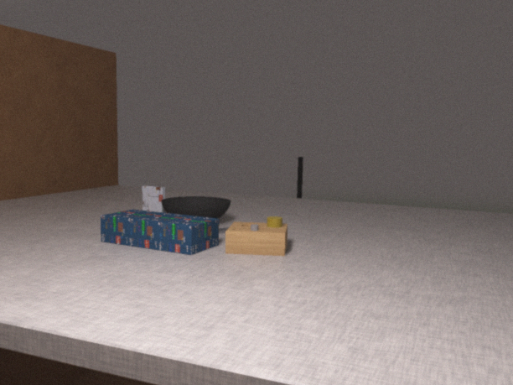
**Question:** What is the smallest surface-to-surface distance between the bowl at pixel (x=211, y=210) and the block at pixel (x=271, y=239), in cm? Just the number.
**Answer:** 12.0

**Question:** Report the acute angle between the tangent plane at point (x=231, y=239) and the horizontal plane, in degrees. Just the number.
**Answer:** 90

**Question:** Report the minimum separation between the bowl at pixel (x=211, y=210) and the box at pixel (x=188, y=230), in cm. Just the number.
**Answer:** 7.9

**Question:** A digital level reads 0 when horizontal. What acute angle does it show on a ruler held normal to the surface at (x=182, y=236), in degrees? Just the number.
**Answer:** 0

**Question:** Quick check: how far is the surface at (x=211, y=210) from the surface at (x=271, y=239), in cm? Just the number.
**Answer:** 23.4

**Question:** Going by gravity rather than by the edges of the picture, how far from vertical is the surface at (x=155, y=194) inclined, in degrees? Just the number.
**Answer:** 0

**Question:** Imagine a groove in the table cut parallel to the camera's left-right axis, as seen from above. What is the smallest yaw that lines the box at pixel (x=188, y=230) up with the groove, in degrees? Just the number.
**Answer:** 27

